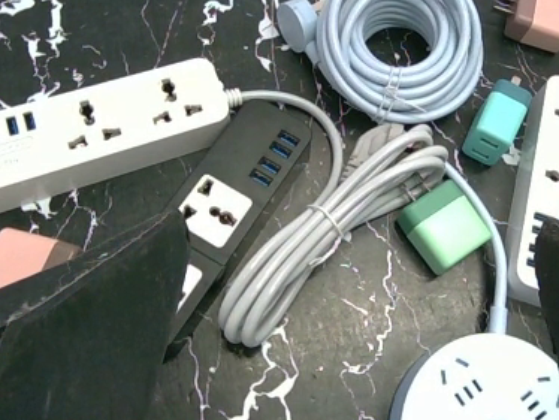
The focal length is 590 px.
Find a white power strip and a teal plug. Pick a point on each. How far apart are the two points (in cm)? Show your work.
White power strip: at (26, 153), depth ≈ 33.1 cm
Teal plug: at (501, 115), depth ≈ 38.4 cm
Difference across the image ≈ 28.3 cm
Depth difference = 38.4 - 33.1 = 5.3 cm
Straight-line distance = sqrt(difference across the image^2 + depth difference^2) = sqrt(28.3^2 + 5.3^2) = 28.8 cm
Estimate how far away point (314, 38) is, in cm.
40.4
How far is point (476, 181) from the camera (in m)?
0.406
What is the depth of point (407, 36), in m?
0.448
